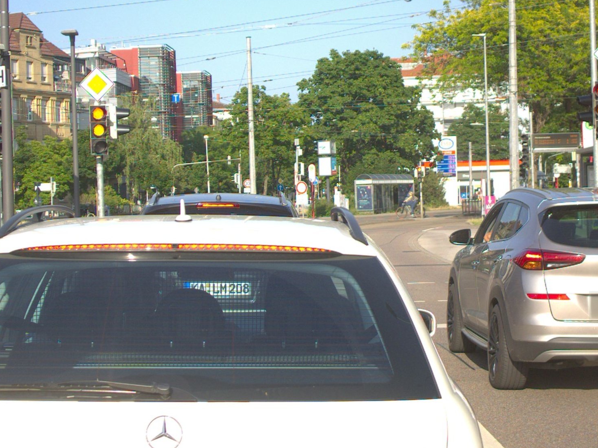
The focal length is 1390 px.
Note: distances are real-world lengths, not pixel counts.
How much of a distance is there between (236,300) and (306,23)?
5515cm

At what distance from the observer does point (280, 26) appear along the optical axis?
58.1 metres

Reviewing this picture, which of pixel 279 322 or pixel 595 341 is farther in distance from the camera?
pixel 595 341

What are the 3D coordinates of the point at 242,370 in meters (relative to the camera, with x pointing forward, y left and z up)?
(3.37, 0.14, -0.35)

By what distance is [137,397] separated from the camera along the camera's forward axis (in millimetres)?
3372

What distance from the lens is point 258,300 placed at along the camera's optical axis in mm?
3626

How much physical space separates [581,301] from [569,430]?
154 cm

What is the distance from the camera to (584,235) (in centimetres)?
1062

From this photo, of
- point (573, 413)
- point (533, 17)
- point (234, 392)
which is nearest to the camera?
point (234, 392)

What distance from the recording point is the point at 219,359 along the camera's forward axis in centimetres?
341

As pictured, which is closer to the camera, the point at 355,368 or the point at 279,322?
the point at 355,368

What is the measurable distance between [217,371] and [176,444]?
0.92 feet

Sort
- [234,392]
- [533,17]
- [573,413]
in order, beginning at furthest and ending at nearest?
1. [533,17]
2. [573,413]
3. [234,392]

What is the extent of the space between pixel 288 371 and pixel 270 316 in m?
0.24

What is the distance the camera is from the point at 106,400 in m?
3.38

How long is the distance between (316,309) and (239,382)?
28cm

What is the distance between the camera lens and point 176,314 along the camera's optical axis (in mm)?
3446

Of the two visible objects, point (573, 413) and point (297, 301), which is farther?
point (573, 413)

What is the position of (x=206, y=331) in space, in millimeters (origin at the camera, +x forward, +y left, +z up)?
(4236, 282, -325)

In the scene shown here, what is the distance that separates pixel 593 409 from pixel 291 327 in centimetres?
717

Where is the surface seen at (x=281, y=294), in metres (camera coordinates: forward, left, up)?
(3.64, 0.05, -0.18)

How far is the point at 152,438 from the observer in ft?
10.9

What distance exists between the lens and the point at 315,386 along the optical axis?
141 inches
